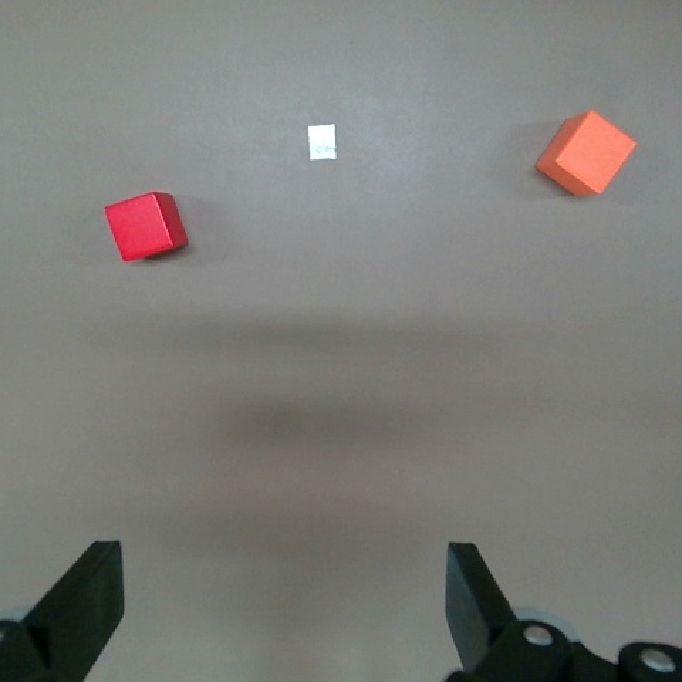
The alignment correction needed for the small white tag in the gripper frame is 0.4 in to the right and 8.8 in up.
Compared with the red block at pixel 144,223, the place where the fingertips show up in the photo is lower.
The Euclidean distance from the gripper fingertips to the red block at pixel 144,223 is 15.1 in.
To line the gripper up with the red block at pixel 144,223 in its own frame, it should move 5.7 in to the left and 5.6 in up.
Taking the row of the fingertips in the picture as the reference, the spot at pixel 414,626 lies below it.
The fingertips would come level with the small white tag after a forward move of 14.1 in.
